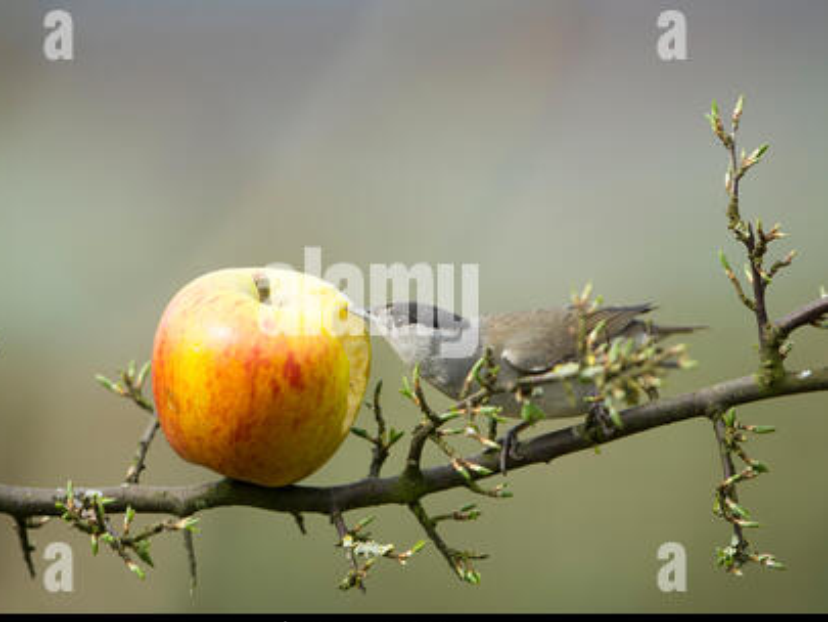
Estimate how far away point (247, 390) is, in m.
1.465
